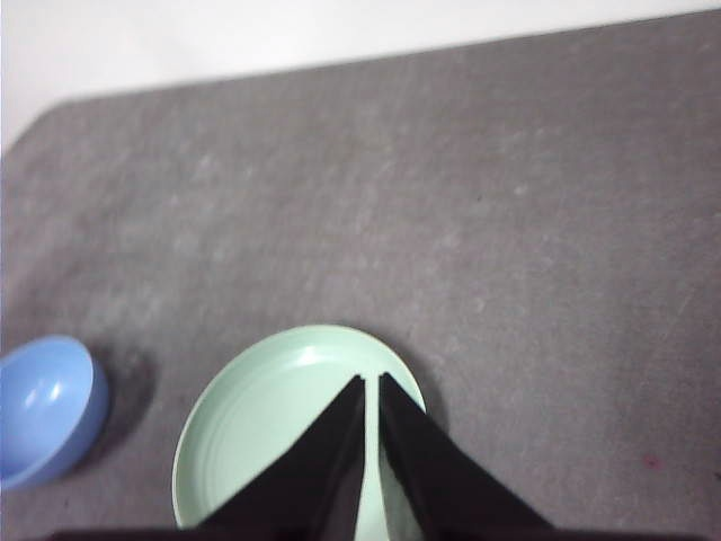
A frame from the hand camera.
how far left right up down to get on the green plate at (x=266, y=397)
Lining the jaws up with the green plate requires a translation of 8.8 cm left and 18.6 cm down.
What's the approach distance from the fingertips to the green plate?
The fingertips would draw even with the green plate after a forward move of 25.9 cm.
